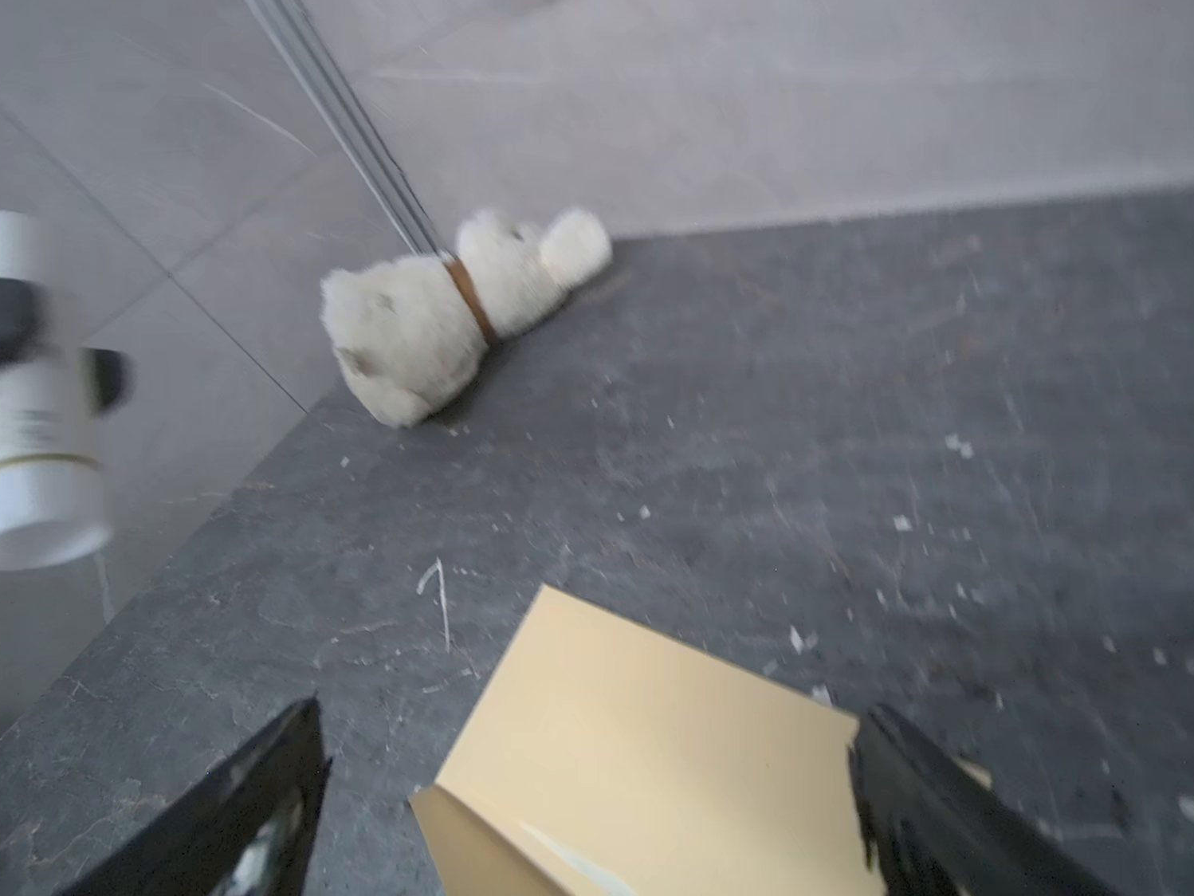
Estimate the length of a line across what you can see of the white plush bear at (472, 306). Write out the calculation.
Physical size ~ 25.5 cm
Endpoints: (338, 362), (611, 250)
Size in pixels = sqrt((611 - 338)**2 + (362 - 250)**2) = 295 px
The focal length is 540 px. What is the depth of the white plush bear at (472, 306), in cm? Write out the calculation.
Distance = focal length * physical size / size in pixels = 540 * 25.5 / 295 = 46.7 cm
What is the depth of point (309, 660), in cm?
37.0
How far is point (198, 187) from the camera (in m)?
0.602
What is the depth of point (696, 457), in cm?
34.4
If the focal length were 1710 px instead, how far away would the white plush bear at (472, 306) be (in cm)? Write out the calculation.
Distance = focal length * physical size / size in pixels = 1710 * 25.5 / 295 = 147.8 cm
